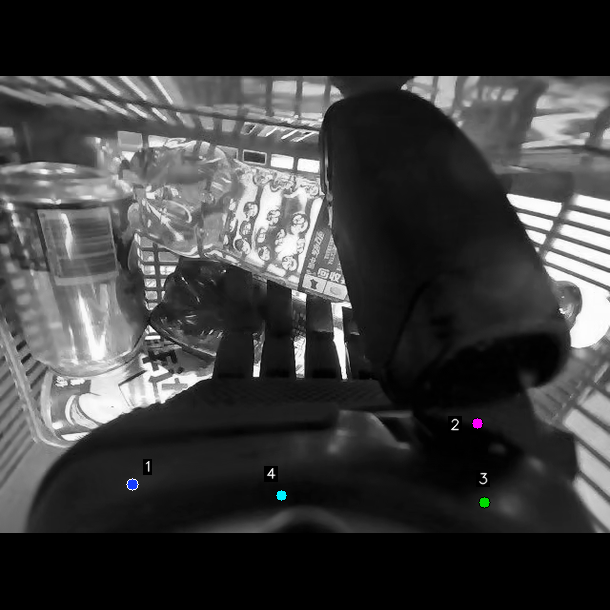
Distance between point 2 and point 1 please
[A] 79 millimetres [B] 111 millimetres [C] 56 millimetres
[C]
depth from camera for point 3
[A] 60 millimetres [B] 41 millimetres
[B]
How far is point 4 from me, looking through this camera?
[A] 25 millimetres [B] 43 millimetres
[B]
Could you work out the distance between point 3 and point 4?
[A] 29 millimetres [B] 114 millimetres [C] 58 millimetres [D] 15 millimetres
[A]
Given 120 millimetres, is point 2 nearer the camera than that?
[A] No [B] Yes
[B]
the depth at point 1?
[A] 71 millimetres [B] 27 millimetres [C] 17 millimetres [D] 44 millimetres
[D]
